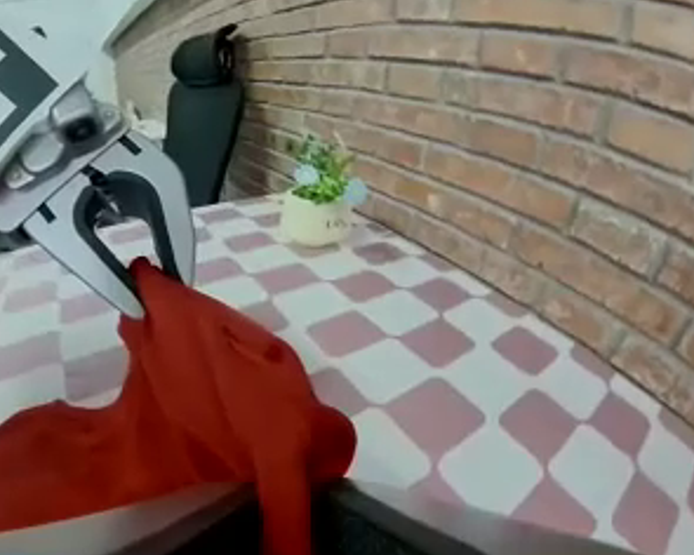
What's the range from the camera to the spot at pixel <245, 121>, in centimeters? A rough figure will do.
~104 centimeters

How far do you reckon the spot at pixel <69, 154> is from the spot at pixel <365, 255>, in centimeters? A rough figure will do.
~46 centimeters

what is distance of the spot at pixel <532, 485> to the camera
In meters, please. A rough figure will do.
~0.26 meters

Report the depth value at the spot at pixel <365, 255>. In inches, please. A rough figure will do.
~23 inches

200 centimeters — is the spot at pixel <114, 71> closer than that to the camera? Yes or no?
no

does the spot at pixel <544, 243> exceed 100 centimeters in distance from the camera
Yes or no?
no

